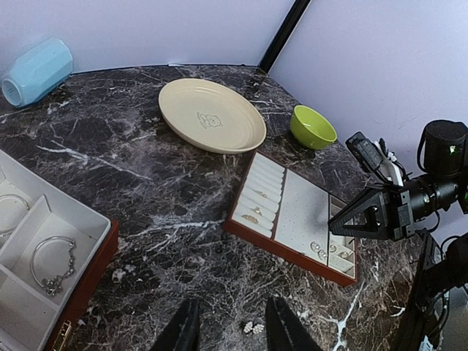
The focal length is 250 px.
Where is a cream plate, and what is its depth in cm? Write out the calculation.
Location: (207, 113)
Edges: (160, 91), (262, 142)
Size in the image = √((262 - 160)² + (142 - 91)²) = 114 px
Actual size ≈ 19.5 cm
Distance = focal length × actual size / size in the image = 250 × 19.5 / 114 = 42.8 cm
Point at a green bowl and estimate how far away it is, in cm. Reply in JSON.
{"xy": [306, 128], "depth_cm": 47.3}
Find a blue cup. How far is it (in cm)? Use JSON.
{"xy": [46, 65], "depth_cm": 27.9}
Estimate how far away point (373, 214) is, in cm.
28.6
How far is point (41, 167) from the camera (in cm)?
25.4
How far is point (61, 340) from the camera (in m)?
0.12
